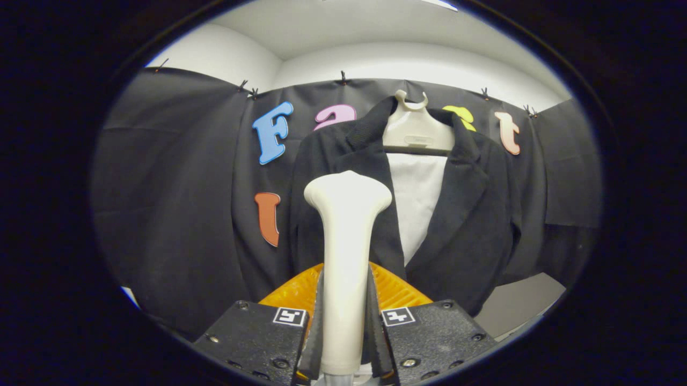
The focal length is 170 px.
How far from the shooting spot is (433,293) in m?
0.20

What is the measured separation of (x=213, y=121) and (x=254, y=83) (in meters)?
0.72

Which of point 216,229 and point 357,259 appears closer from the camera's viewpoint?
point 357,259

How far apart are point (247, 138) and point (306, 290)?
37.86 inches

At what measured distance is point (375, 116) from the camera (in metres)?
0.23

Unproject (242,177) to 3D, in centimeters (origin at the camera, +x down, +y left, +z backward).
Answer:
(-10.4, 52.7, -74.5)

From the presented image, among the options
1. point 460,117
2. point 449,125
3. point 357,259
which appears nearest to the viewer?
point 357,259

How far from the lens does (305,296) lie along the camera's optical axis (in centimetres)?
8.1

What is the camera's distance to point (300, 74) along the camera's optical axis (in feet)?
3.39

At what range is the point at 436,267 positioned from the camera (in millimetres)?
202

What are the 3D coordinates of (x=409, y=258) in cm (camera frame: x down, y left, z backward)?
(9.7, -8.2, -21.0)

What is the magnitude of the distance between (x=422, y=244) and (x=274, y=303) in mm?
191

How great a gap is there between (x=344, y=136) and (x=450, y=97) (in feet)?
2.60

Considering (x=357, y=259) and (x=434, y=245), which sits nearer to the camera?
(x=357, y=259)

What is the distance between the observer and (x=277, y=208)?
27.91 inches

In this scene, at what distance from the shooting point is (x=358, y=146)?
0.732 feet

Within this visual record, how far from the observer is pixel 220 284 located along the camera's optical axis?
0.59 metres

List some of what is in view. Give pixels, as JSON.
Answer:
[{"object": "steamer", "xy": [345, 236]}, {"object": "pale hanger", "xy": [416, 132]}]
